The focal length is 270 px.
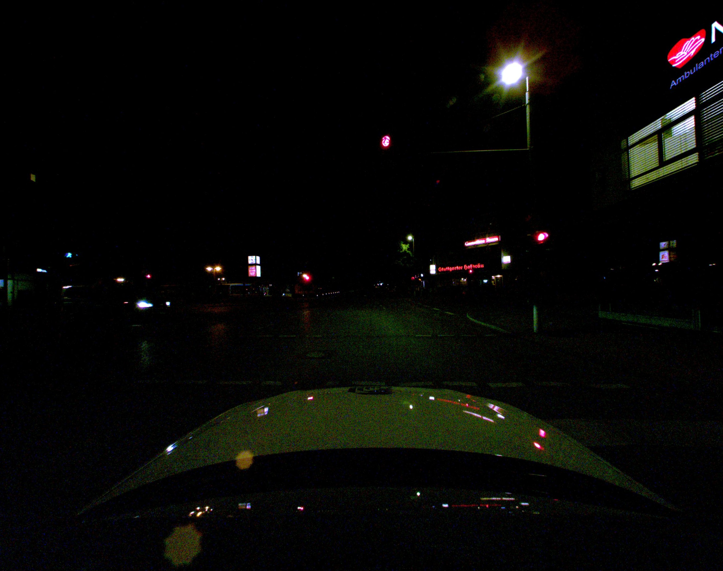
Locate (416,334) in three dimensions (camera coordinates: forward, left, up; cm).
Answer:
(843, -154, -156)

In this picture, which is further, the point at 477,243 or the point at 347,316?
the point at 477,243

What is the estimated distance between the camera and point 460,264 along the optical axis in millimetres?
37480

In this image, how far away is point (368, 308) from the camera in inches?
765

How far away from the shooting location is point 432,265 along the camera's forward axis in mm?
41846

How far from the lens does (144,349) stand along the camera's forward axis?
7121 mm

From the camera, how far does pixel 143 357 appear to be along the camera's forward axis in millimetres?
6165

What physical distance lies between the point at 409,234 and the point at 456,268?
9673 millimetres

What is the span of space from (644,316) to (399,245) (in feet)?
99.8

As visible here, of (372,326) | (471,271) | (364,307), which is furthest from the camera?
(471,271)

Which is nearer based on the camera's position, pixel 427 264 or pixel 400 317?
pixel 400 317

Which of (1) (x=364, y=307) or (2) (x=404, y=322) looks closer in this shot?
(2) (x=404, y=322)

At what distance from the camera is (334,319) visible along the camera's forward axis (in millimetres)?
12822

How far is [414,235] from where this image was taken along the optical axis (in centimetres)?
3958

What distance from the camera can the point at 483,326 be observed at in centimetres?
1005

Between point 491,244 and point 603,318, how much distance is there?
25.7 m

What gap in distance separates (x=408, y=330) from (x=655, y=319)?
7570mm

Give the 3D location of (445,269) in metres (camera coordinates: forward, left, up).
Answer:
(39.08, -11.43, 2.10)

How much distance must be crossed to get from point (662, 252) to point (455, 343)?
14.2 m

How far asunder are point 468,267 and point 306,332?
3154cm

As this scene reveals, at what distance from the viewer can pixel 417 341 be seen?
7.40m

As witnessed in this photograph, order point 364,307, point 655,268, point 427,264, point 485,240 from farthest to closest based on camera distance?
point 427,264 → point 485,240 → point 364,307 → point 655,268

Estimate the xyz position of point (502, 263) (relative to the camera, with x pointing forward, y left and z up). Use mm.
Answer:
(32714, -16473, 2401)
